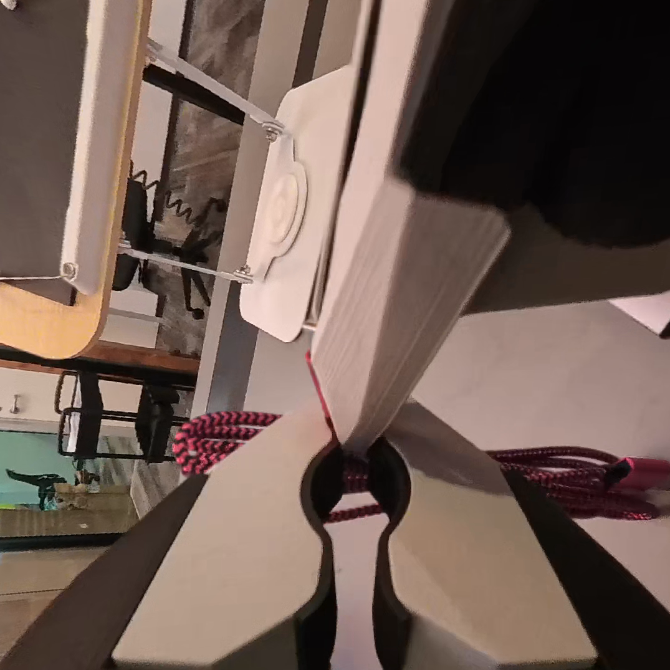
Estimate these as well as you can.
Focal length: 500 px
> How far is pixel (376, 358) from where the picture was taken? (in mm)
77 mm
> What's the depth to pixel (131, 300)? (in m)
4.004 m
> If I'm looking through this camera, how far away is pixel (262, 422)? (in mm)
132 mm
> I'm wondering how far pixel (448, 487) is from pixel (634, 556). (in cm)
14.3 cm
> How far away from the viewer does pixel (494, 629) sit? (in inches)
2.3 in
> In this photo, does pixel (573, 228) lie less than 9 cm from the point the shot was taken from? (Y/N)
Y
